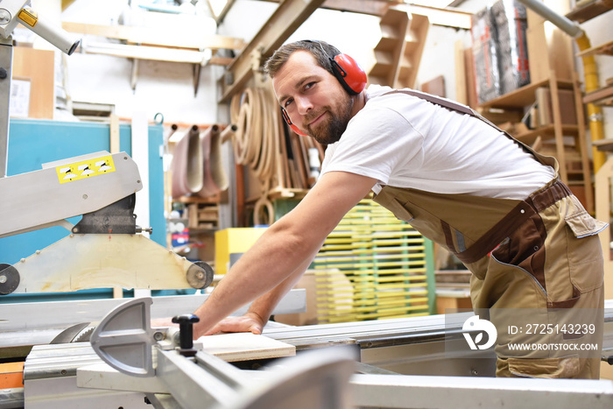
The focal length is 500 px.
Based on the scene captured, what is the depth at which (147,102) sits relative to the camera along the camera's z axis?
6.75 metres

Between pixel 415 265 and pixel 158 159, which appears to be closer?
pixel 158 159

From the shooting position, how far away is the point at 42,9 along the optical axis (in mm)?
3842

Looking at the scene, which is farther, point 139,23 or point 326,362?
point 139,23

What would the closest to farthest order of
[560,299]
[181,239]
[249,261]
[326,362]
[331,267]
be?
[326,362]
[249,261]
[560,299]
[331,267]
[181,239]

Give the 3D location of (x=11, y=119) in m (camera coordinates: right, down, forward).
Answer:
(-1.25, -0.36, 2.14)

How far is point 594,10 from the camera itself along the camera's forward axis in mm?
3297

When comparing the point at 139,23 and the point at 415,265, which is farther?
the point at 139,23

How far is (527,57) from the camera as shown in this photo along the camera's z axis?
155 inches

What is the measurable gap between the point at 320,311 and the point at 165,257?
2.29 metres

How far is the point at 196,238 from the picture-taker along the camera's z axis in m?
6.16

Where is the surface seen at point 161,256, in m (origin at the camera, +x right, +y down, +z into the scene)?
(-0.39, 0.14, 1.35)

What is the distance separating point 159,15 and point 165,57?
1.68 ft

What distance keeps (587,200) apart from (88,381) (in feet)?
11.7

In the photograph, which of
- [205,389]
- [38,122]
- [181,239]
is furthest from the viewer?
[181,239]

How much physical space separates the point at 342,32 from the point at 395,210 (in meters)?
3.80

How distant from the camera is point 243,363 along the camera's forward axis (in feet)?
3.45

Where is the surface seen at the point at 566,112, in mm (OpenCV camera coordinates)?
(1926, -682, 3736)

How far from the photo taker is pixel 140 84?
6746 millimetres

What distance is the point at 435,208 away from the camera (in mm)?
1307

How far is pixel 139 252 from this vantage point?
1341 mm

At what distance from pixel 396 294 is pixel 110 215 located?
268 centimetres

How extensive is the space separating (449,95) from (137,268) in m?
4.14
